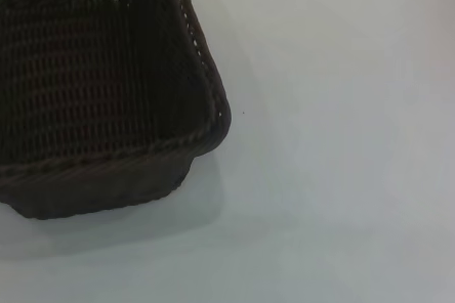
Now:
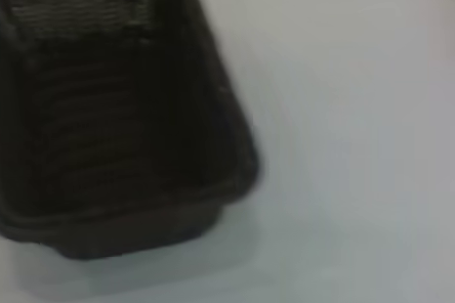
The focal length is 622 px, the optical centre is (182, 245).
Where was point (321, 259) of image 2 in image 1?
[287, 225]
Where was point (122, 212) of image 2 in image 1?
[83, 162]
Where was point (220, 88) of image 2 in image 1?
[189, 40]
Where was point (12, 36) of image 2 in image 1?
out of view
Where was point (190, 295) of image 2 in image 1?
[153, 257]
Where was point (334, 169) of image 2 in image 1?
[303, 136]
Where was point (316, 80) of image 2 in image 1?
[288, 47]
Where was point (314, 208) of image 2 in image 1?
[282, 174]
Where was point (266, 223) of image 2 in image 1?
[234, 188]
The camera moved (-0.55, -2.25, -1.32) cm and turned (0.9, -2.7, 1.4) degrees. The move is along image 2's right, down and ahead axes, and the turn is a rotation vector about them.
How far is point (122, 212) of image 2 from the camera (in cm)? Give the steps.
Match in image 1: (83, 162)
Lens distortion: small
Corrected for the turn = (83, 162) rotated by (-0.9, 2.7, -1.4) degrees = (111, 174)
Disparity in y = 174 − 212 = -38 px
Pixels from centre = 174 − 245 = -71 px
Depth = (focal length × move down − pixels from centre × move ahead) ÷ disparity = (622 × (-2.25) − (-71) × (-1.32)) ÷ (-38) = (-1399.5 − 93.72) ÷ (-38) = -1493.22 ÷ (-38) = 39.3 cm
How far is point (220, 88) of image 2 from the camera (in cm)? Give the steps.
Match in image 1: (189, 40)
Lens distortion: small
Corrected for the turn = (189, 40) rotated by (-0.9, 2.7, -1.4) degrees = (213, 50)
Disparity in y = 50 − 88 = -38 px
Pixels from centre = 50 − 245 = -195 px
Depth = (focal length × move down − pixels from centre × move ahead) ÷ disparity = (622 × (-2.25) − (-195) × (-1.32)) ÷ (-38) = (-1399.5 − 257.4) ÷ (-38) = -1656.9 ÷ (-38) = 43.6 cm
